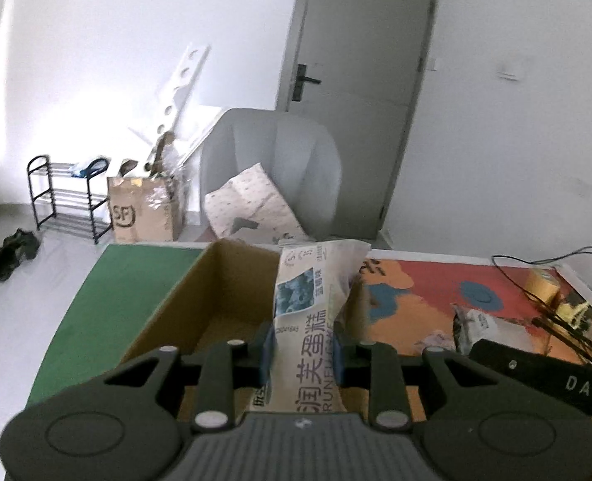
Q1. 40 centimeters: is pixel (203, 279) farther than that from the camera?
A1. nope

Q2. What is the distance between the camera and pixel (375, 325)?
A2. 38.3 centimeters

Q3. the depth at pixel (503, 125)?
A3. 104.6 centimeters

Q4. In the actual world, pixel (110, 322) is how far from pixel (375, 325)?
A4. 33.3 centimeters

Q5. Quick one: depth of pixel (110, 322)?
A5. 30.6 centimeters

